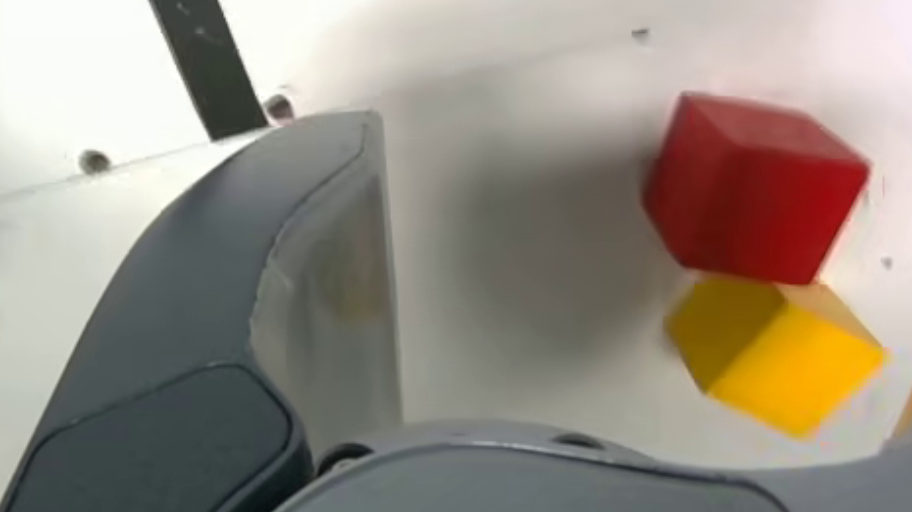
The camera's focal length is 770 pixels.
Using clock directions with 12 straight ahead, is the yellow cube at pixel <779, 352> nearer 9 o'clock or 3 o'clock for someone behind the camera facing the same way?
3 o'clock
If a waterline drawn on the image rose steadily from its bottom edge, which of the red cube at pixel <754, 189> or the yellow cube at pixel <779, 352> would it reach last?
the red cube
Which way should the red cube at pixel <754, 189> be pushed to move it toward the middle of the photo, right or left?
left
